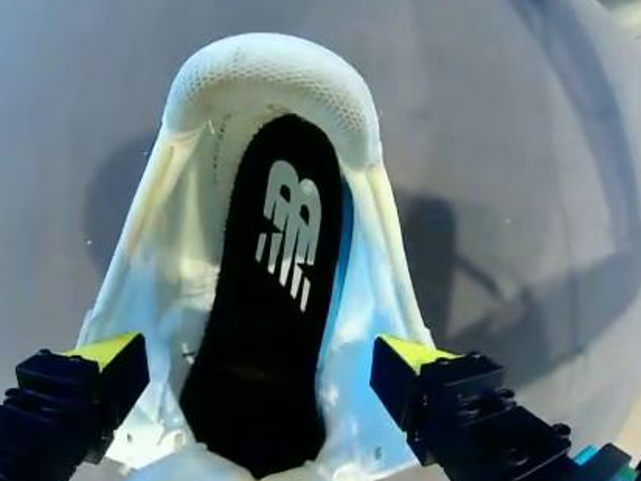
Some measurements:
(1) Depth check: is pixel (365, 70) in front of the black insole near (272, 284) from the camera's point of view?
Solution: nope
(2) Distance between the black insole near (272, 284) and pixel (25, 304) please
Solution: 6.9 inches
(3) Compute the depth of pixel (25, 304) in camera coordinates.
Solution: 5.9 inches
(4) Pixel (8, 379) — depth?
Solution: 6.0 inches
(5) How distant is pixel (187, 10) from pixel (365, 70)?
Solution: 4.4 inches
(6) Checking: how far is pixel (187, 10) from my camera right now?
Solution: 5.7 inches
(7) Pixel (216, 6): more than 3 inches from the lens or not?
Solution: yep
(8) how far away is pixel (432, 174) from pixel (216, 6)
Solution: 6.4 inches
